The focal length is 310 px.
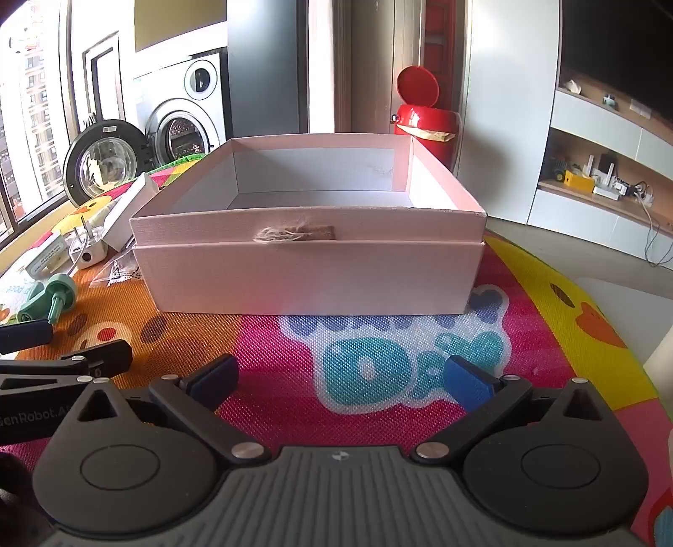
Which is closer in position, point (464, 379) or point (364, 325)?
point (464, 379)

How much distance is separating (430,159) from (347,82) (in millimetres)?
1106

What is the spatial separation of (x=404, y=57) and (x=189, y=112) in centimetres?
96.6

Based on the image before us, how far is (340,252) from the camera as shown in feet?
0.512

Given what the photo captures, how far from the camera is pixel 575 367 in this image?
14.6cm

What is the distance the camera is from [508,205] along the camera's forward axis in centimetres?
143.1

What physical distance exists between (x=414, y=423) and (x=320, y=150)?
0.274 meters

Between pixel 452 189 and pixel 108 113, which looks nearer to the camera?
pixel 452 189

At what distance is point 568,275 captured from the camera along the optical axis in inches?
45.11

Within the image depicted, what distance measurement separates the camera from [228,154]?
290mm

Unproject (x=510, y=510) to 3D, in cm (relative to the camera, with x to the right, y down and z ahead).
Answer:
(2.6, 3.5, 3.4)

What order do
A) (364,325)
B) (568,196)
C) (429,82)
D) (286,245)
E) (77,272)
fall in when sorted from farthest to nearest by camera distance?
(568,196) → (429,82) → (77,272) → (364,325) → (286,245)

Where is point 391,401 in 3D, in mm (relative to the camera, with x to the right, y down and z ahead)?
(24, 55, 139)

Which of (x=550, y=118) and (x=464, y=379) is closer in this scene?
(x=464, y=379)

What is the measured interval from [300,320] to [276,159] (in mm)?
204

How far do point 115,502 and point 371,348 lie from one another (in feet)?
0.474

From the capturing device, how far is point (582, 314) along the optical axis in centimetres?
19.7

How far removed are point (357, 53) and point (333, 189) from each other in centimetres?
111.5

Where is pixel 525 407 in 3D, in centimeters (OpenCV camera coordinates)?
(5.1, 3.4, 7.1)

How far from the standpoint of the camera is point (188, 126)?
1.263m

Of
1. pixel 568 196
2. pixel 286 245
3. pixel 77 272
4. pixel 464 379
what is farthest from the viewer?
pixel 568 196

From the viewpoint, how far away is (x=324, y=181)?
0.324 meters

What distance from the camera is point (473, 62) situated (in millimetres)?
1081
